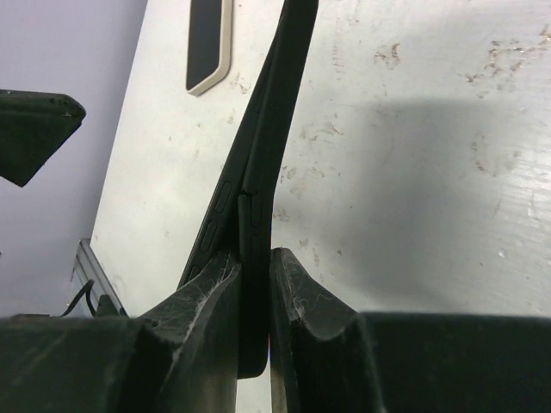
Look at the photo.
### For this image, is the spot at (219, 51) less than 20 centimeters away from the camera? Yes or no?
no

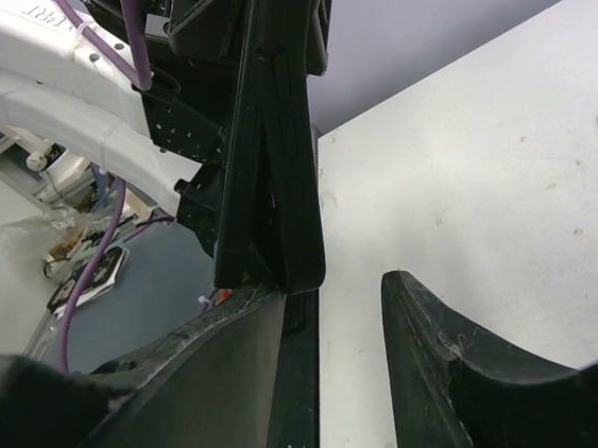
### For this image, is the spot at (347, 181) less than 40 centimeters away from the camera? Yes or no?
no

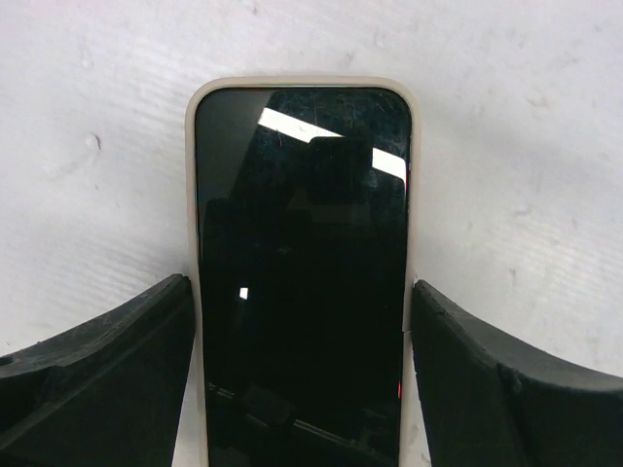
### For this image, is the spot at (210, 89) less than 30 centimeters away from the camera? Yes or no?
yes

